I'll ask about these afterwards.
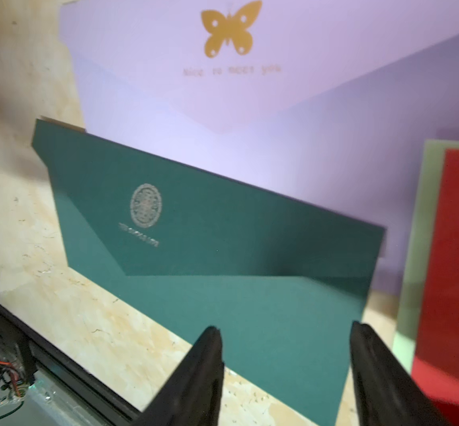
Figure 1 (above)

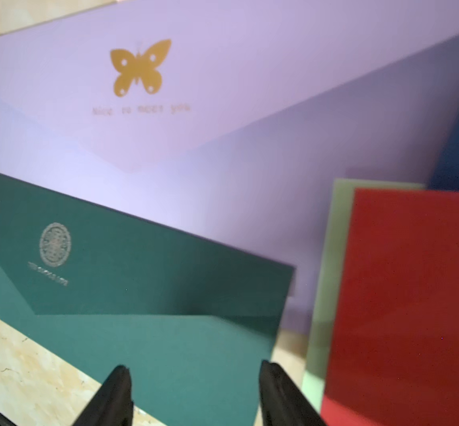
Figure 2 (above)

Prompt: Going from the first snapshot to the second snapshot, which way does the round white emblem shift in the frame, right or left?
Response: left

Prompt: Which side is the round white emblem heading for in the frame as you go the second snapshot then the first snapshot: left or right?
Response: right

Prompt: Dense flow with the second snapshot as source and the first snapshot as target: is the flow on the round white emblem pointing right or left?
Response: right

